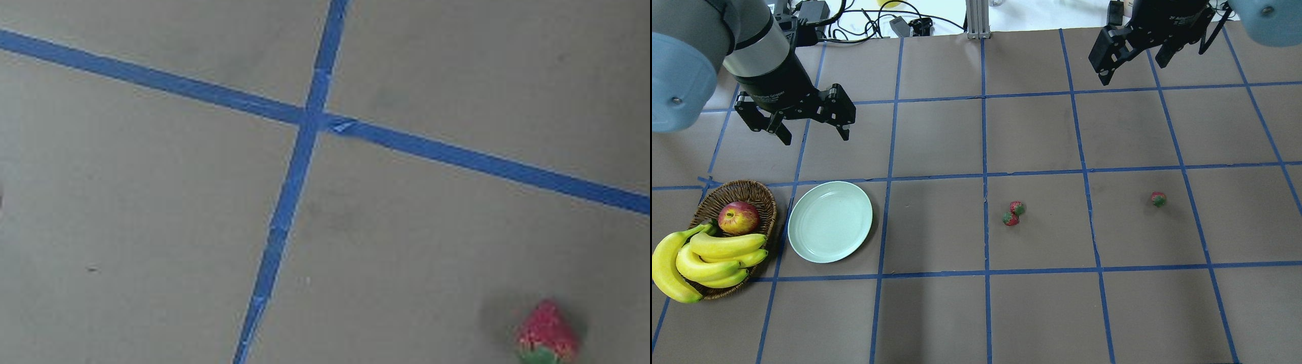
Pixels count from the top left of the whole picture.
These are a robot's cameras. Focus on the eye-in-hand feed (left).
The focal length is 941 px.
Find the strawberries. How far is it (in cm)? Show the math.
Pixel: (548, 337)
Edges: (520, 360), (569, 324)
Size in the image = sqrt((569 - 520)**2 + (360 - 324)**2) = 61 px
Physical size ~ 3.3 cm
Depth = focal length * physical size / size in the image = 941 * 3.3 / 61 = 50.9 cm
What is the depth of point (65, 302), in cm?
50.8
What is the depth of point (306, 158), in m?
0.51
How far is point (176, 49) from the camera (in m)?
0.50
